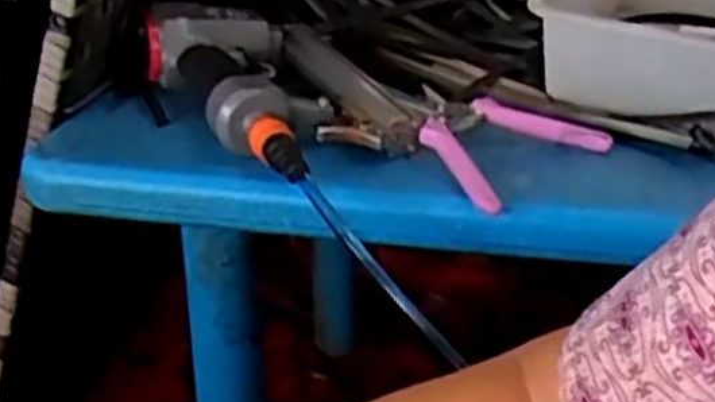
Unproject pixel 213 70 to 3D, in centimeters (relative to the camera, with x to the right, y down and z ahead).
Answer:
(-11.7, -10.6, 78.4)

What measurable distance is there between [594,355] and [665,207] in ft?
1.14

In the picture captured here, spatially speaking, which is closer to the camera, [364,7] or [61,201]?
[61,201]

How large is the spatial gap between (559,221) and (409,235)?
9.7 centimetres

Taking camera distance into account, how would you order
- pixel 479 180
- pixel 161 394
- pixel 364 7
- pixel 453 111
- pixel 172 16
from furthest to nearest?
1. pixel 161 394
2. pixel 364 7
3. pixel 172 16
4. pixel 453 111
5. pixel 479 180

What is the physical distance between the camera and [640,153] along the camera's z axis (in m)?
0.69

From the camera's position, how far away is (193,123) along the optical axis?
2.399 ft

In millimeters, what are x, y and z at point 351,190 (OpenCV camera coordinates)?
(-4, -7, 645)

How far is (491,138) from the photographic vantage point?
0.71 meters

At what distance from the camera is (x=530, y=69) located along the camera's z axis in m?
0.83

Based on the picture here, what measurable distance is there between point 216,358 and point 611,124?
36.0 cm

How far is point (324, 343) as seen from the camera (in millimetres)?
1293

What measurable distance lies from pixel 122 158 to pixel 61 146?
50 mm

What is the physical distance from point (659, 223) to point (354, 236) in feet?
0.66

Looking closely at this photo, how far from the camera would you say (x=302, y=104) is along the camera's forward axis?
0.68 meters

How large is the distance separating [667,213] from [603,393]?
0.35 m

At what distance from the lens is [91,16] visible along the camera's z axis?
72.1cm

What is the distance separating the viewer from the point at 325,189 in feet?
2.14

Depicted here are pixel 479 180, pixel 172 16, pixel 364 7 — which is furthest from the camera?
pixel 364 7

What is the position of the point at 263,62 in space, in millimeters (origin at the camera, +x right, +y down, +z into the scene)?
(-77, -114, 796)

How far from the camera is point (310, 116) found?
691 mm

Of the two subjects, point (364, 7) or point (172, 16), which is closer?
point (172, 16)

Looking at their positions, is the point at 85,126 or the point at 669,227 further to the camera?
the point at 85,126
